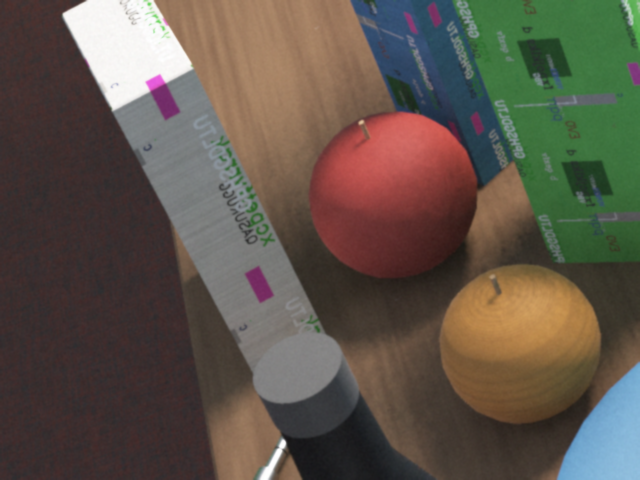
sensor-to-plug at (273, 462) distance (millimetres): 969
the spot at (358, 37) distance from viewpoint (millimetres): 1198
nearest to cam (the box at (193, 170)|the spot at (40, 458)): box at (193, 170)
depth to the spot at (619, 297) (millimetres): 980
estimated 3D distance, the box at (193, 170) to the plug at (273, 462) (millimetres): 138
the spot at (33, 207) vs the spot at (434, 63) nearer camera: spot at (434, 63)
